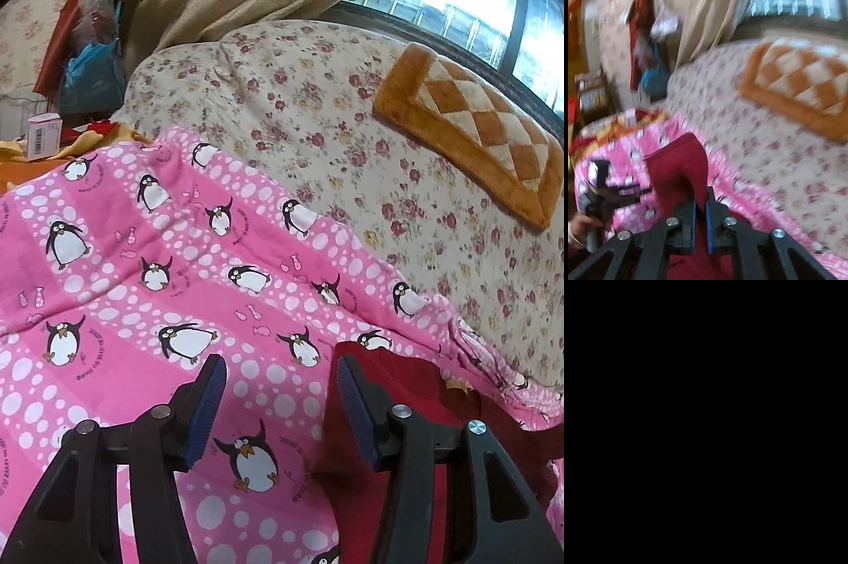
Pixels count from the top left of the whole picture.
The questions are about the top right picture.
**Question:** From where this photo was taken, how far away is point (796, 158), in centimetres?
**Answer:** Depth: 39.5 centimetres.

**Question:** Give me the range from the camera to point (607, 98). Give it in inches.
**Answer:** Looks like 51.9 inches.

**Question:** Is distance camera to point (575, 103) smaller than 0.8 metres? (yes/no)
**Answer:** No

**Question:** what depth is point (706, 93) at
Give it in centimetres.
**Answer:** It's 67.7 centimetres away.

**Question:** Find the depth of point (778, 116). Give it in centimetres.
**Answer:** Approximately 43.2 centimetres.

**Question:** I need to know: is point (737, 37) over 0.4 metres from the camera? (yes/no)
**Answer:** Yes

